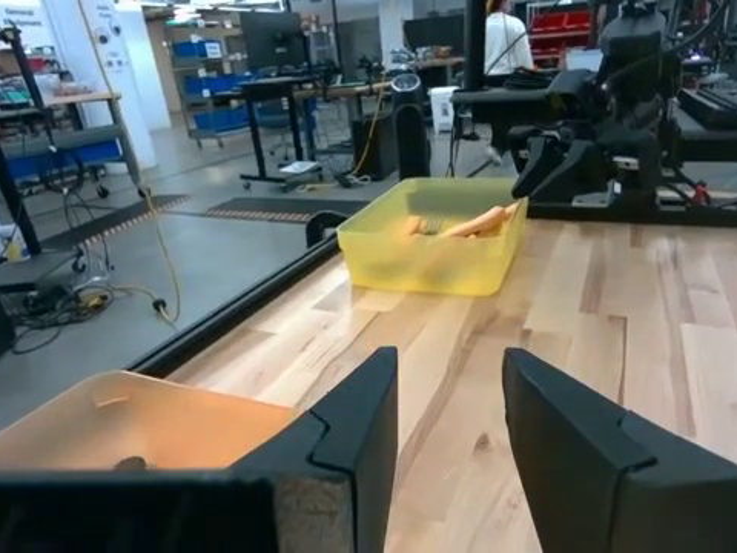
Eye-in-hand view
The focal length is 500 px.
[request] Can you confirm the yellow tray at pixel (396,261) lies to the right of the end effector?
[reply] no
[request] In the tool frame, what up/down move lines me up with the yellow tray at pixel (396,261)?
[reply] down: 10.6 cm
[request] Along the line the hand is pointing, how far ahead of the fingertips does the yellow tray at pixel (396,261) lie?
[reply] ~40.9 cm
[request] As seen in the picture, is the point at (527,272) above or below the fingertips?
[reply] above
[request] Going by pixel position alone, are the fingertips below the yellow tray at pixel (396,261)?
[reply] yes
